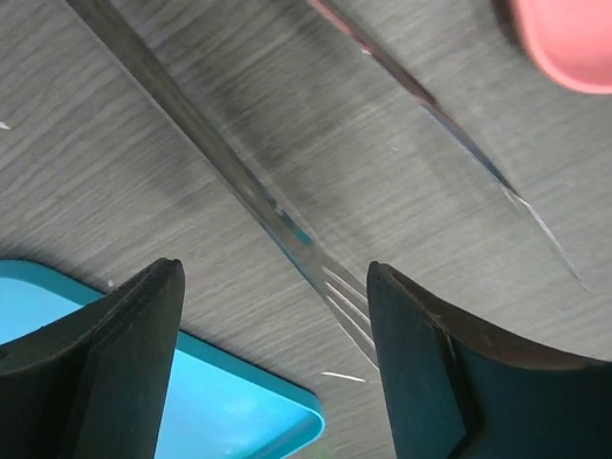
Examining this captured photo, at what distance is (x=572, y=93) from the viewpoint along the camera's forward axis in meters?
0.153

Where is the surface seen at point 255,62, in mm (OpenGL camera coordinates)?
(-15, 50, -135)

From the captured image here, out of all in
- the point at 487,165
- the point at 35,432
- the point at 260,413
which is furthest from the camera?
the point at 260,413

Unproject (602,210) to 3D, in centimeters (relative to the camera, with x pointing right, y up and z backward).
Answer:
(11.7, 0.8, -18.5)

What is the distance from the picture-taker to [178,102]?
0.460ft

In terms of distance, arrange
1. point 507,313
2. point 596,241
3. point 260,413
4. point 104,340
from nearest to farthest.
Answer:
point 104,340 → point 596,241 → point 507,313 → point 260,413

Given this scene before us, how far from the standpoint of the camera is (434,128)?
0.155m

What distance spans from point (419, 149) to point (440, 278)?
0.066m

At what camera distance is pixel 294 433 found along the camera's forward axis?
0.860 ft

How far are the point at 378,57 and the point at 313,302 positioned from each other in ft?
0.350

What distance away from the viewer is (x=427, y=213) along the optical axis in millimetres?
178

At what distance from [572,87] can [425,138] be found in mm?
45

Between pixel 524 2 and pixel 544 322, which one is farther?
pixel 544 322

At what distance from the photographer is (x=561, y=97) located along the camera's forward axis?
6.04 inches

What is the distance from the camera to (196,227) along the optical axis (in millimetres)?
171

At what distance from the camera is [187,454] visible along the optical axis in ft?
0.887

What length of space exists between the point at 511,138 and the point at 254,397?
0.569 ft

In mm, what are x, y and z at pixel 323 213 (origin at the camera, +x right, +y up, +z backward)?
(6, 6, -173)

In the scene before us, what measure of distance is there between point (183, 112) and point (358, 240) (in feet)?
0.271

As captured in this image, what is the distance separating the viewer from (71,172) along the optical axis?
5.95 inches

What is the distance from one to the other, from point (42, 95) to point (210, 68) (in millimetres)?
52

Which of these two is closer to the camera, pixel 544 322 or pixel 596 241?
pixel 596 241

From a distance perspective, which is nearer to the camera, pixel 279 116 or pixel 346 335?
pixel 279 116
